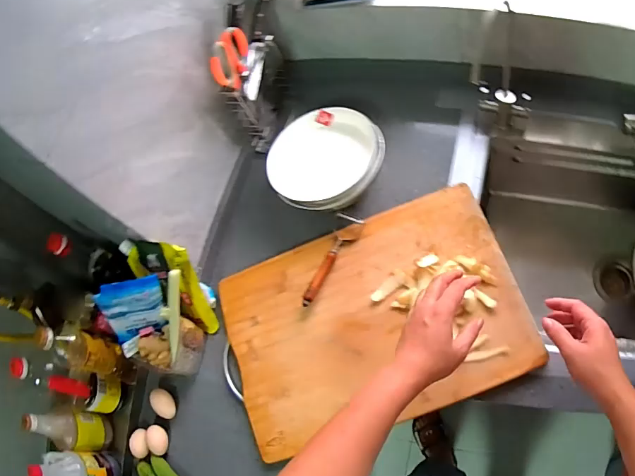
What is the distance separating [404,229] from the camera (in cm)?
70.6

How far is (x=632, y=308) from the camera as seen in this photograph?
2.391ft

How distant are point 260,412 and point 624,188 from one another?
1219 millimetres

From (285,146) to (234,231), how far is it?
0.619 feet

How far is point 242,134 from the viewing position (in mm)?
848

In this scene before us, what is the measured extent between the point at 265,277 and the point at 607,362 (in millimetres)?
554

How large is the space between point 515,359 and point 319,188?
41.3 centimetres

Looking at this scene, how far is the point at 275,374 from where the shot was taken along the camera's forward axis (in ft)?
2.265

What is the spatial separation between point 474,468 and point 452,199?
3.175 ft

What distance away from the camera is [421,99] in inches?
32.22

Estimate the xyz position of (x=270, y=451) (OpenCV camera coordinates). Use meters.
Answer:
(-0.094, 0.330, 0.632)

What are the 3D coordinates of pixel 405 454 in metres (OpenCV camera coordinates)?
(0.247, 0.706, 1.281)

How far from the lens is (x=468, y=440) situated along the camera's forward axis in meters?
1.217

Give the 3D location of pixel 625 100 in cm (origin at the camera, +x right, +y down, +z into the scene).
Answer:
(57.2, -27.6, 65.0)

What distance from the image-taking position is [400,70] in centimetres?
82.5

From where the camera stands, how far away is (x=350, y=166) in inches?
28.51

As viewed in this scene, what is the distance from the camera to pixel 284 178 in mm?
755

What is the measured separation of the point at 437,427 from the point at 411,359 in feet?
3.125
